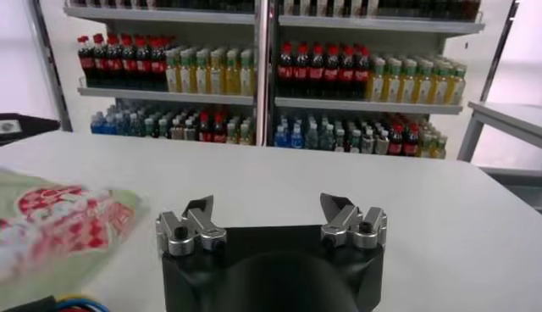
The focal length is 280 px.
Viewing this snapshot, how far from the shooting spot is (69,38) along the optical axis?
5.139 ft

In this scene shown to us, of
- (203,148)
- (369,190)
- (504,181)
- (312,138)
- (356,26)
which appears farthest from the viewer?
(504,181)

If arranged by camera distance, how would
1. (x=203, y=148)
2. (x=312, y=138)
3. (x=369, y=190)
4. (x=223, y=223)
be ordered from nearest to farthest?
(x=223, y=223)
(x=369, y=190)
(x=203, y=148)
(x=312, y=138)

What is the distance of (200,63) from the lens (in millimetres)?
1329

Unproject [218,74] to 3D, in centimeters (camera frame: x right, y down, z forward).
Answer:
(-26.7, -40.4, 133.4)

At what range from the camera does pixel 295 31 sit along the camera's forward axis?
149.6 centimetres

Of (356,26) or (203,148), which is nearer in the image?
(203,148)

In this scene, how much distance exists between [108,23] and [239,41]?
75.0 cm

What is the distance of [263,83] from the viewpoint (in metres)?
1.219

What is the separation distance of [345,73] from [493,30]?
64.3 cm

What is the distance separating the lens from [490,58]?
1.192m

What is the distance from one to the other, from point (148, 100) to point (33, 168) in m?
1.263

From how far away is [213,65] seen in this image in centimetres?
132.6

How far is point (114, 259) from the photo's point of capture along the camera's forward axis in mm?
295

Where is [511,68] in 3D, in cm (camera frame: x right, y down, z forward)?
(151.5, -57.9, 177.4)

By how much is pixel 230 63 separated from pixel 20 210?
43.54 inches

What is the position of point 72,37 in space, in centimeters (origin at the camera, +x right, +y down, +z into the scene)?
(-114.5, -68.9, 158.0)

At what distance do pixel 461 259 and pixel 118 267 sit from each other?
1.236 feet

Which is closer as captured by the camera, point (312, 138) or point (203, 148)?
point (203, 148)

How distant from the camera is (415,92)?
4.272 ft

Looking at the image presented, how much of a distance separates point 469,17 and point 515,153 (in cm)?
131.7

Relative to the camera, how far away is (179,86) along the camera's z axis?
1.370m

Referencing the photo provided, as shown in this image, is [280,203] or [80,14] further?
[80,14]
